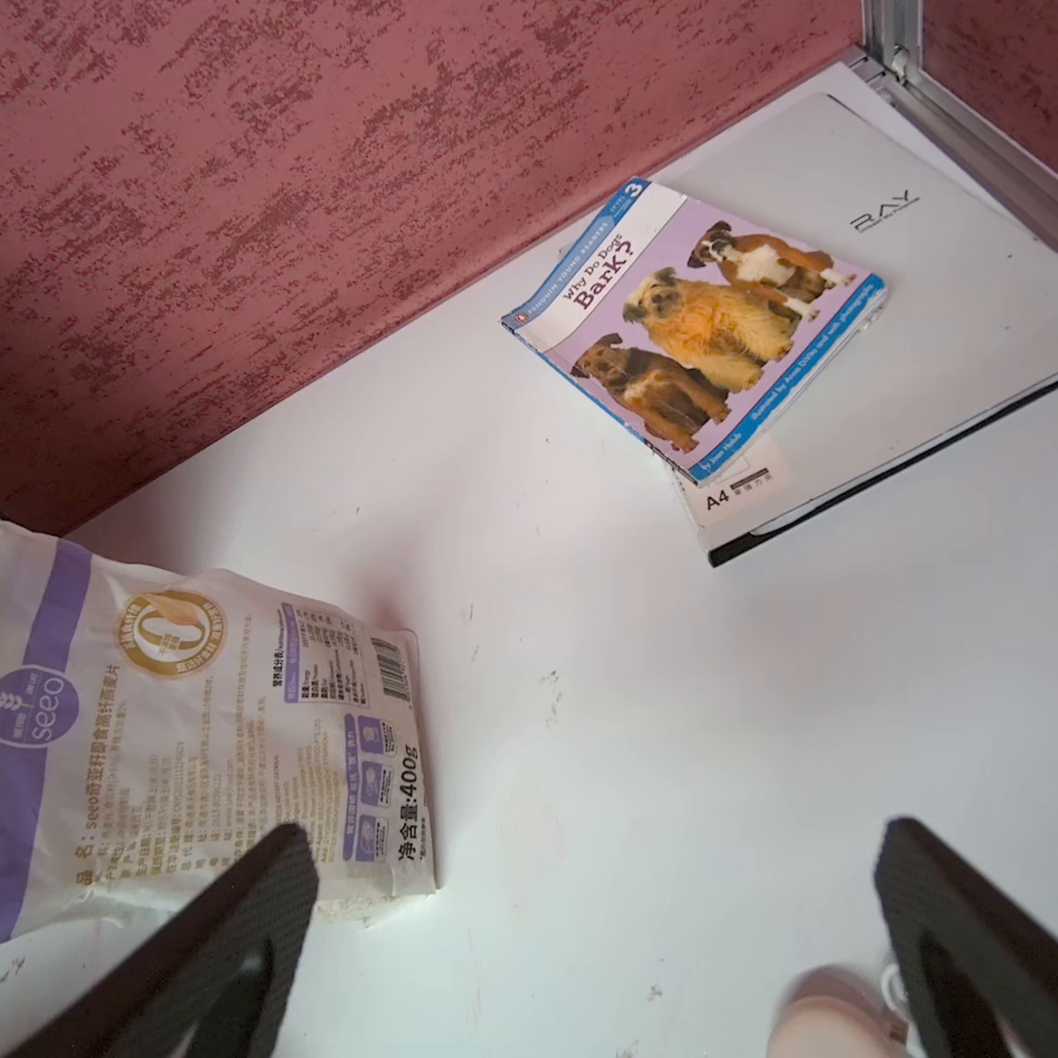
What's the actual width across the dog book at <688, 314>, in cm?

Best guess: 15.1 cm.

